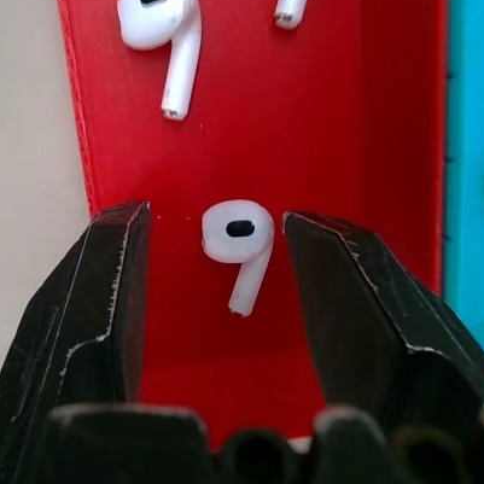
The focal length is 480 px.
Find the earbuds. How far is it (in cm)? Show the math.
Location: (235, 244)
Edge pixels: (237, 199), (237, 313)
Span in the image = 313 - 199 = 114 px
Real span ≈ 3.0 cm
Depth = focal length × real span / span in the image = 480 × 3.0 / 114 = 12.6 cm
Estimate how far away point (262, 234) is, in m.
0.120
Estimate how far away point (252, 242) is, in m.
0.120
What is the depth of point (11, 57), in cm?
11.1
